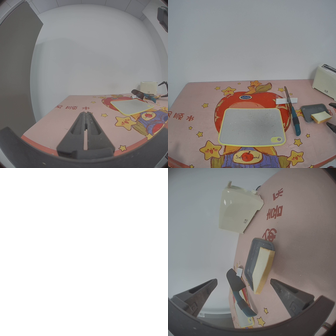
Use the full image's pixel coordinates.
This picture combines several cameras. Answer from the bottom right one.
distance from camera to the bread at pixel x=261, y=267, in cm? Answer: 11.5 cm
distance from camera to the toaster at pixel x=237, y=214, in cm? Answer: 20.9 cm
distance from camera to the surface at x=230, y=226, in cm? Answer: 27.2 cm
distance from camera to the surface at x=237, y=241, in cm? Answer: 45.8 cm
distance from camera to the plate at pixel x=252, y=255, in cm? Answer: 21.5 cm
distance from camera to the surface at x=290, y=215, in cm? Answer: 9.9 cm
